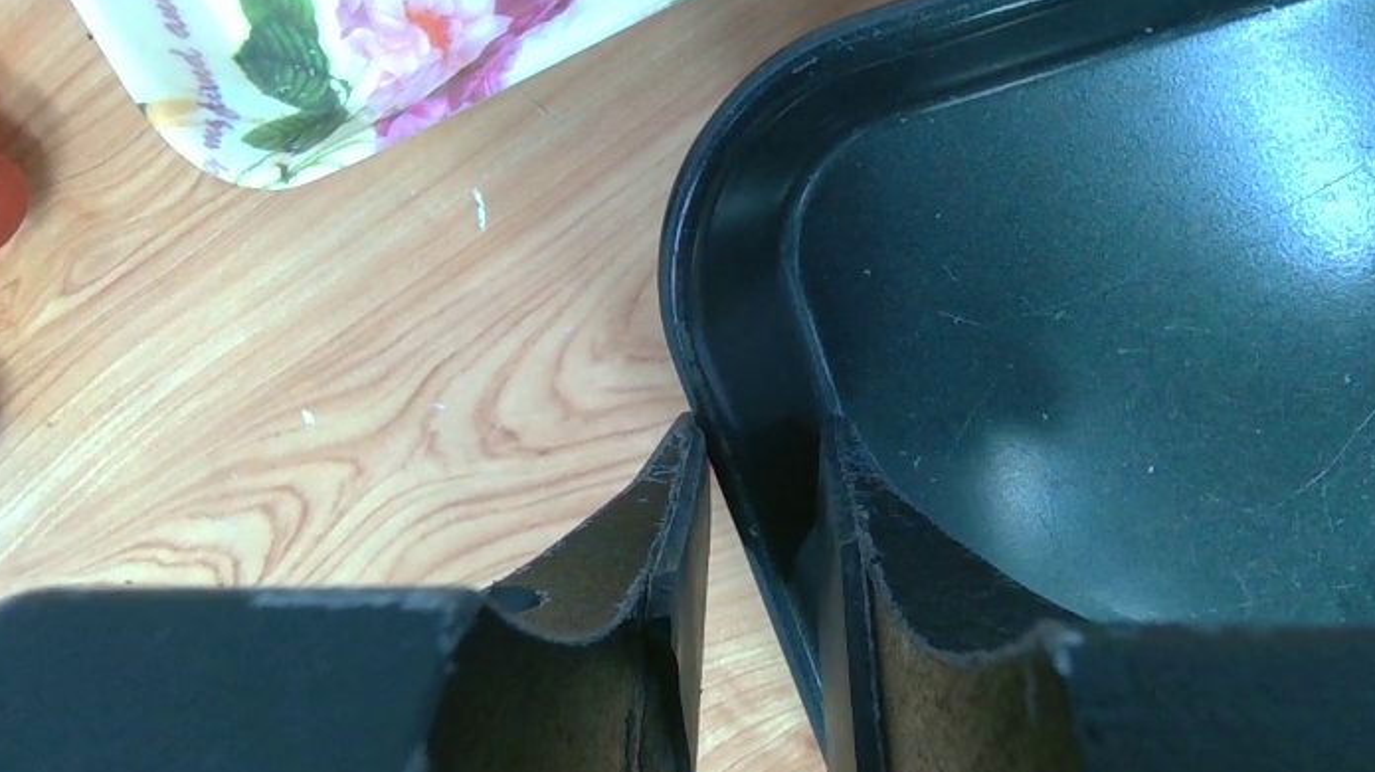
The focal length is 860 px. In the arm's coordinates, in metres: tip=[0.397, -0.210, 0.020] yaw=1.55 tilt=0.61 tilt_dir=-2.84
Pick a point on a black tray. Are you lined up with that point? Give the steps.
Black tray: pixel (1128, 246)
Where the gripper would land if lowered vertically: (767, 434)
Gap right in the image: about 0.056 m
Gap up in the image: about 0.035 m
Image right, in the arm's axes = (cos(yaw), sin(yaw)) = (cos(1.55), sin(1.55)) = (0.021, 1.000)
Image up, in the arm's axes = (-sin(yaw), cos(yaw)) = (-1.000, 0.021)
Move = gap right * image right + gap up * image up = 0.056 * (0.021, 1.000) + 0.035 * (-1.000, 0.021) = (-0.034, 0.057) m
New position = tip + move = (0.397, -0.210) + (-0.034, 0.057) = (0.363, -0.153) m
Distance to move = sqrt((-0.034)^2 + 0.057^2) = 0.066 m
Lined up (within 0.02 m)? 0.066 >= 0.02, so no
